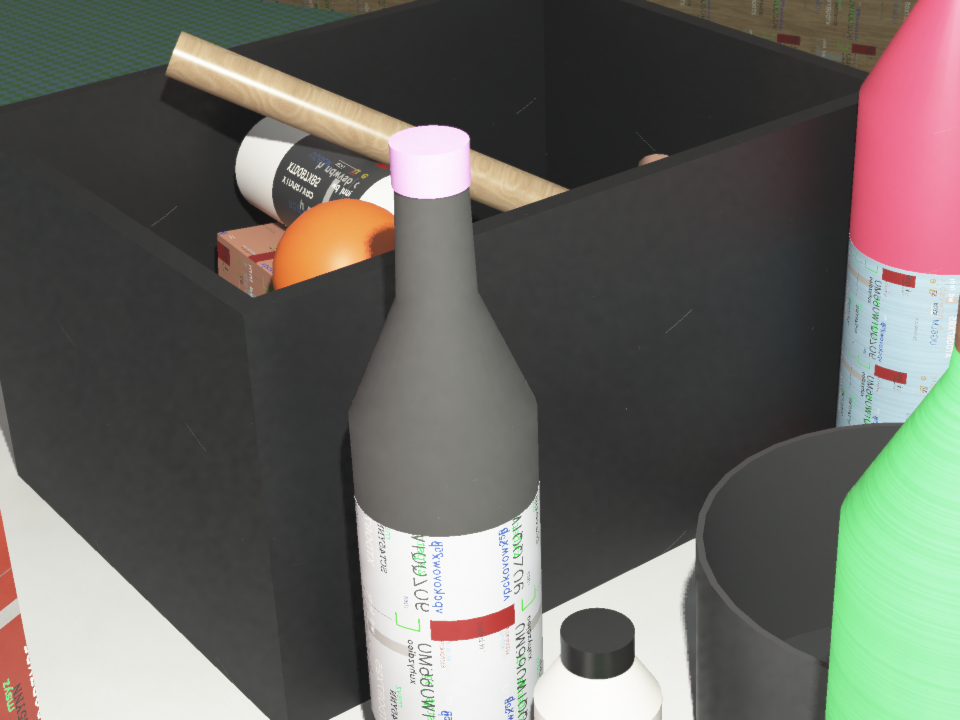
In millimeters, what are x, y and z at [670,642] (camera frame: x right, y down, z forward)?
(94, 139, 876)

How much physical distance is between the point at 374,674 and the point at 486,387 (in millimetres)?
151

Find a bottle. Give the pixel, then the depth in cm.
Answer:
[445, 469], 68.3 cm

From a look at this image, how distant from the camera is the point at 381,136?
3.047 feet

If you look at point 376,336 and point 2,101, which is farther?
point 2,101

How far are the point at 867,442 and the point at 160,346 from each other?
329mm

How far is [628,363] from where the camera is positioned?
0.871 metres

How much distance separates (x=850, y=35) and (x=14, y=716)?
3162 mm

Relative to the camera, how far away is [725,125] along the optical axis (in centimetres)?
103.1

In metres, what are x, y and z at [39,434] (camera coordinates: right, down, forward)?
(-0.242, 0.041, 0.979)

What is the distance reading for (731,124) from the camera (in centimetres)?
102.7

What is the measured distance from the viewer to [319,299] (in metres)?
0.739

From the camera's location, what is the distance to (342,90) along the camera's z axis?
106.3cm

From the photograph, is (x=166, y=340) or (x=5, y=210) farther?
(x=5, y=210)

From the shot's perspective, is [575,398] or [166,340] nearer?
[166,340]

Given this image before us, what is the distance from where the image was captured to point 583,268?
0.827 meters

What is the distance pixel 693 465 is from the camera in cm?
93.1

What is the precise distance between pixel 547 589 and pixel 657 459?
87 mm
